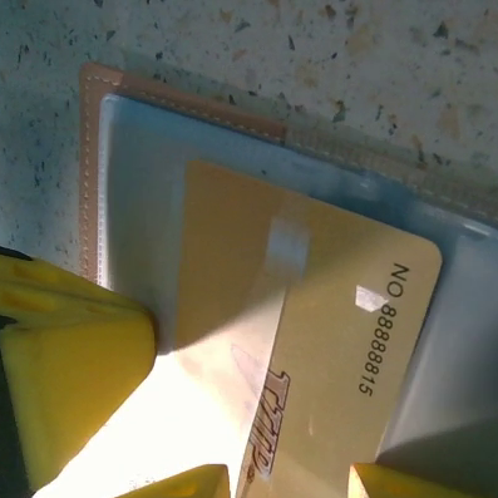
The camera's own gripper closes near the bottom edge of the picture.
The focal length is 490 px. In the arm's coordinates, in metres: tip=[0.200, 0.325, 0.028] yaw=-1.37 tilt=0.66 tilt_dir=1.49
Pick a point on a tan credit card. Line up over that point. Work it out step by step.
Tan credit card: at (345, 281)
Spot straight below the gripper: (331, 451)
Error right in the image ~ 0.003 m
Error up in the image ~ 0.038 m
Image right, in the arm's axes = (cos(yaw), sin(yaw)) = (cos(-1.37), sin(-1.37)) = (0.199, -0.980)
Image up, in the arm's axes = (-sin(yaw), cos(yaw)) = (0.980, 0.199)
Move = error right * image right + error up * image up = 0.003 * (0.199, -0.980) + 0.038 * (0.980, 0.199) = (0.038, 0.005) m
Goal = tip + move = (0.200, 0.325) + (0.038, 0.005) = (0.238, 0.330) m
Distance to move = sqrt(0.038**2 + 0.005**2) = 0.038 m
Already lined up (within 0.02 m)? 0.038 >= 0.02, so no
